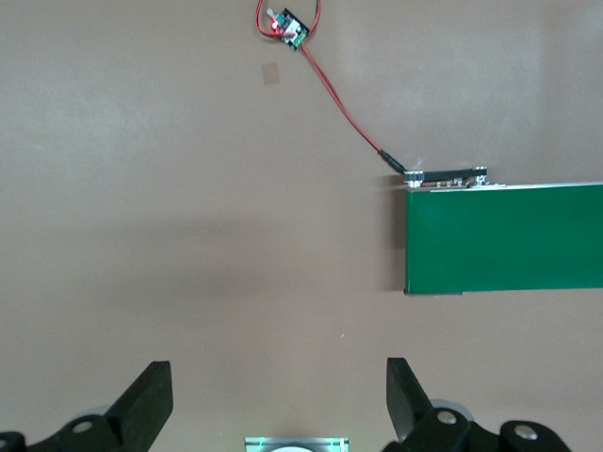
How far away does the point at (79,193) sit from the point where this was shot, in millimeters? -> 599mm
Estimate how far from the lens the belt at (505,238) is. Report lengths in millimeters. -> 505mm
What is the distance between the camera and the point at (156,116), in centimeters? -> 56.5cm
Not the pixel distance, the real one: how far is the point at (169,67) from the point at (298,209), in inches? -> 11.5in
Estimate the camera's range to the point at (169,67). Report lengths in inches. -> 21.6in
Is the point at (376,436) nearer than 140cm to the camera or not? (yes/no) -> yes
